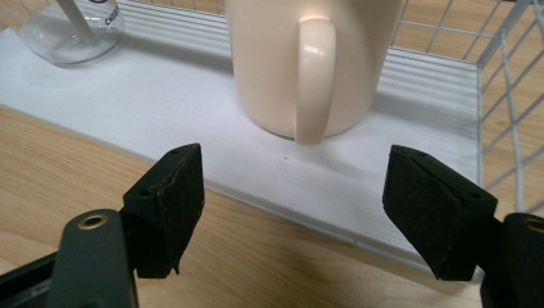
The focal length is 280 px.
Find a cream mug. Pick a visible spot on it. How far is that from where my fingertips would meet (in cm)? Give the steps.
Where the fingertips would meet: at (293, 170), depth ≈ 11.2 cm
Cream mug: at (311, 44), depth ≈ 9.4 cm
Ahead = object depth - fingertip depth = 9.4 - 11.2 = -1.8 cm
Right of the fingertips ≈ 0.5 cm
Down from the fingertips ≈ -4.4 cm
Distance = sqrt(ahead^2 + right^2 + down^2) = sqrt((-1.8)^2 + 0.5^2 + (-4.4)^2) = 4.8 cm
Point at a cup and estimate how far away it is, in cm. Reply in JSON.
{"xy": [68, 30], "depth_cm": 19.1}
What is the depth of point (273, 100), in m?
0.140
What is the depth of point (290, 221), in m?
0.151
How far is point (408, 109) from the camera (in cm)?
17.4
